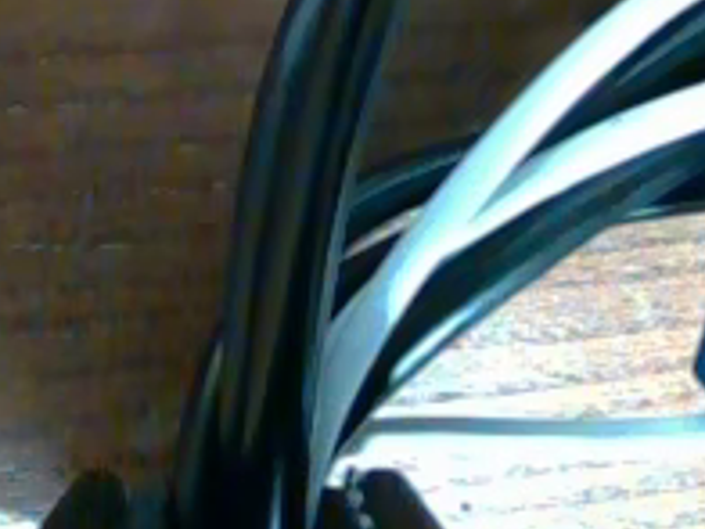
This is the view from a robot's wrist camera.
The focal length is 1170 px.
1. Estimate depth: pixel <174, 325>. Round it.
10 cm.
2. Estimate depth: pixel <415, 113>. Round it.
10 cm.
3. Estimate depth: pixel <48, 217>. Round it.
9 cm.
4. Estimate depth: pixel <613, 527>. Round it.
12 cm.
5. Estimate depth: pixel <631, 487>. Round it.
12 cm.
6. Estimate depth: pixel <303, 491>. Round it.
9 cm.
7. Depth reading at pixel <199, 70>? Round it.
9 cm.
